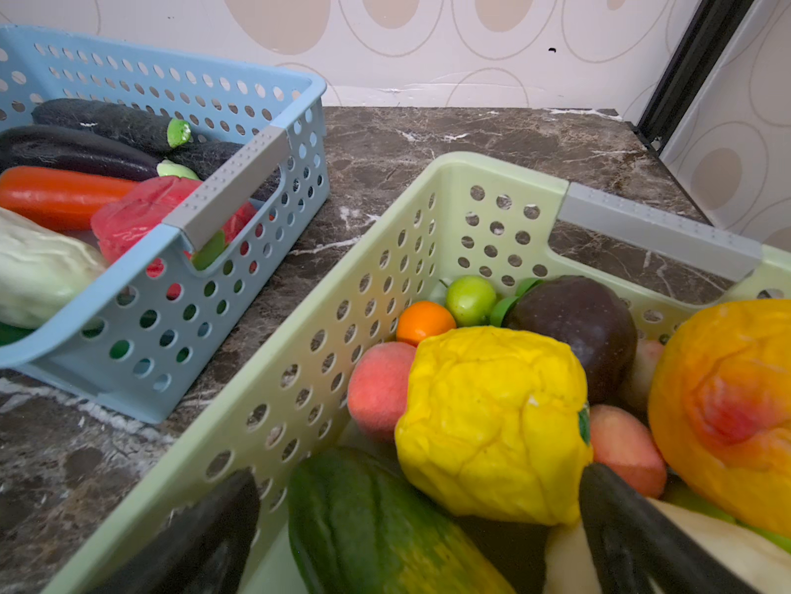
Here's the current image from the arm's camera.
the green basket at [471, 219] lateral position vs fingertips:
Right 3.1 cm
Image-frame vertical shift to point the jaws at the green basket:
Up
